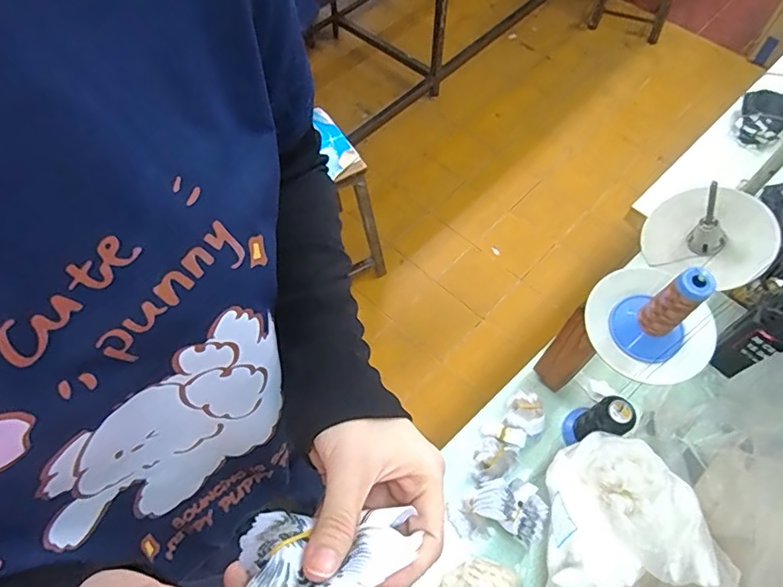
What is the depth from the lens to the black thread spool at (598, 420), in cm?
64.8
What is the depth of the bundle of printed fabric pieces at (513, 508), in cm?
61.9
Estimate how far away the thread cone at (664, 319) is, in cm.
47.7
